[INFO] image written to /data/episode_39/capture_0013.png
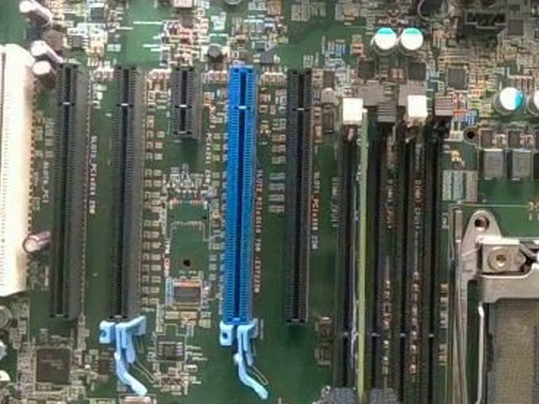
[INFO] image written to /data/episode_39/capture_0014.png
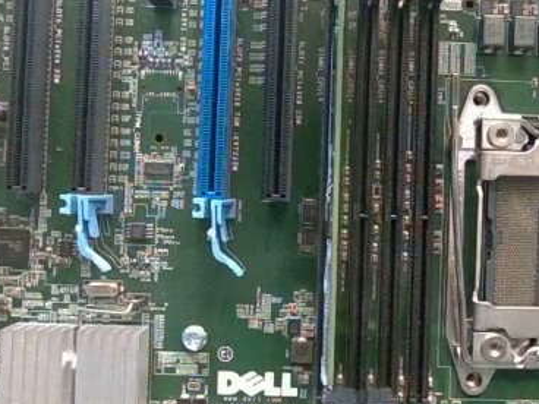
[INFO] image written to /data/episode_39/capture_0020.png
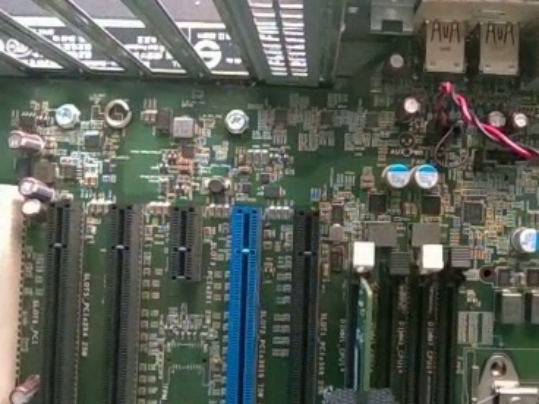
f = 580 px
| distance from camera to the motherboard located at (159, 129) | 20.7 cm |
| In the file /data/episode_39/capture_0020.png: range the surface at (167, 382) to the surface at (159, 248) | 4.7 cm |
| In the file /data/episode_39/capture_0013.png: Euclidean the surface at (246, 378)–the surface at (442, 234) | 8.7 cm |
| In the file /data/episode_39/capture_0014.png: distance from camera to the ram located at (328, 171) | 17.7 cm |
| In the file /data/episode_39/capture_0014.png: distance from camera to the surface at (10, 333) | 19.1 cm |
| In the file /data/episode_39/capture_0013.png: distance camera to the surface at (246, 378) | 20.1 cm |
